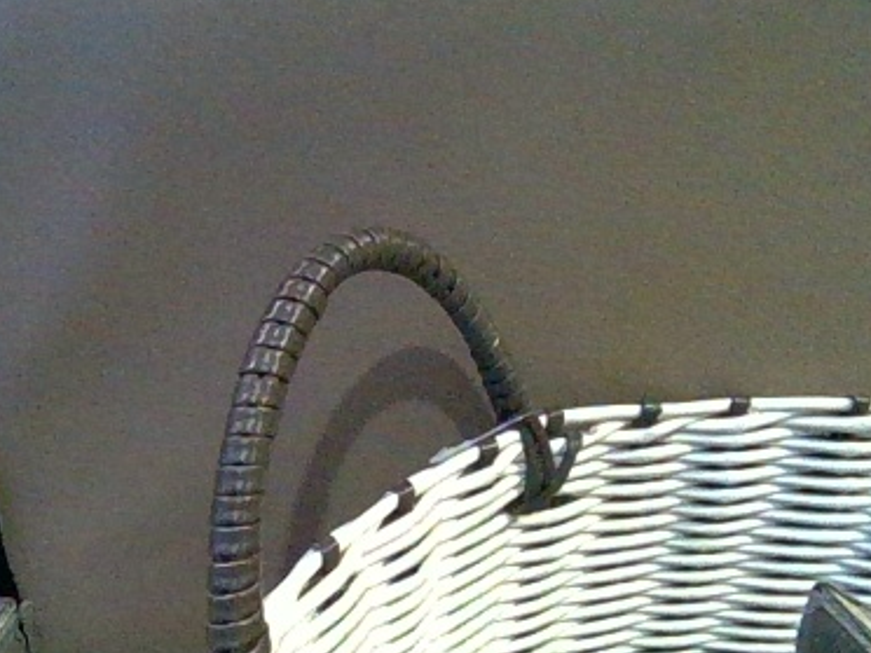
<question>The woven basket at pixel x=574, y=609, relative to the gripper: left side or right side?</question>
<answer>right</answer>
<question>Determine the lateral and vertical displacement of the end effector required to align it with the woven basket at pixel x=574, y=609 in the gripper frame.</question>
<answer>right 0.087 m, then down 0.167 m</answer>
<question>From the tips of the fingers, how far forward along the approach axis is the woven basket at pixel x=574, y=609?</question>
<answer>roughly 0.185 m</answer>
